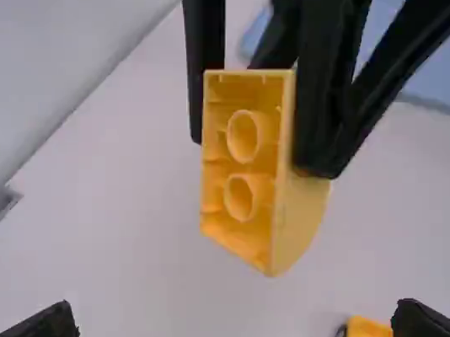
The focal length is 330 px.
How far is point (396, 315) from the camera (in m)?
0.094
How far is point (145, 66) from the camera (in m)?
0.510
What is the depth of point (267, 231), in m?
0.078
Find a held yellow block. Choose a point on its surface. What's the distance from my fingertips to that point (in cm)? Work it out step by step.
Where the fingertips would meet: at (235, 318), depth ≈ 9.5 cm
Held yellow block: at (243, 168), depth ≈ 8.3 cm
Ahead = object depth − fingertip depth = 8.3 − 9.5 = -1.2 cm
Right of the fingertips ≈ 0.2 cm
Down from the fingertips ≈ -4.2 cm
Total distance = √(ahead² + right² + down²) = √((-1.2)² + 0.2² + (-4.2)²) = 4.4 cm
